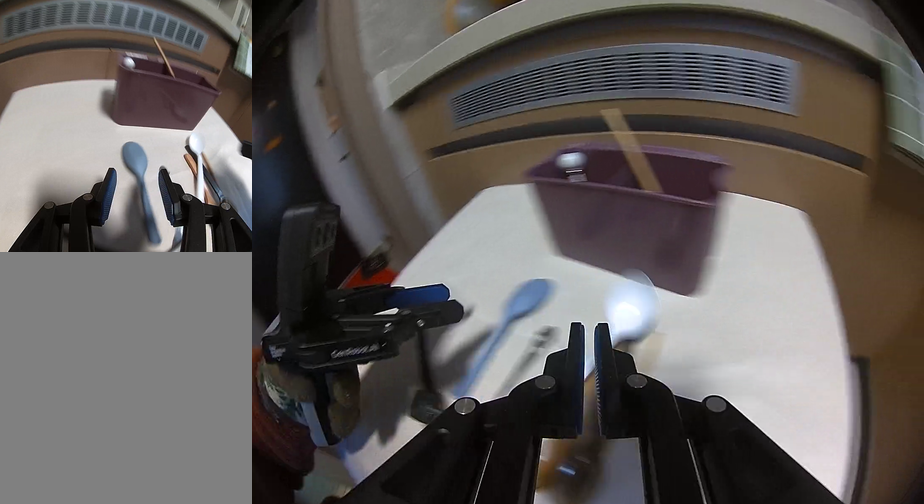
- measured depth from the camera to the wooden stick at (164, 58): 22cm
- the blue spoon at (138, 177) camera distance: 16cm
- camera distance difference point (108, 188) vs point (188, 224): 4cm
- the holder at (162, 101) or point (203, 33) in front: the holder at (162, 101)
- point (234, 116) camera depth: 70cm
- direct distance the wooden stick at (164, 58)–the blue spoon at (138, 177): 21cm
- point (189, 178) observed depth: 18cm
